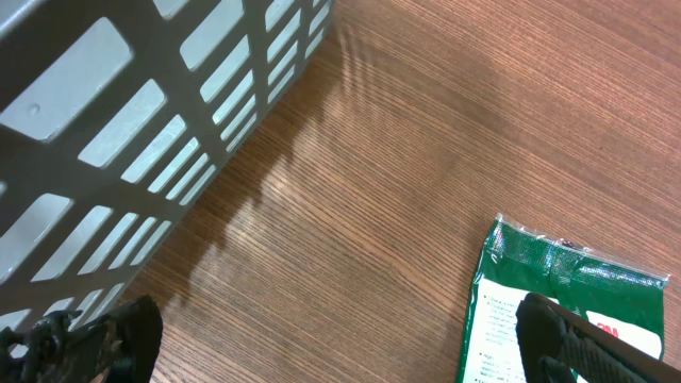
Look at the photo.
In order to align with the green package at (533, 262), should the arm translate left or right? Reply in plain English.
Right for the green package at (533, 262).

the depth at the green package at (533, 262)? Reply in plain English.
That's 23.8 cm.

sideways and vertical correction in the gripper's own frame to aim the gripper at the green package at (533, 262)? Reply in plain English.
Move the gripper 13.4 cm to the right and 7.6 cm down.

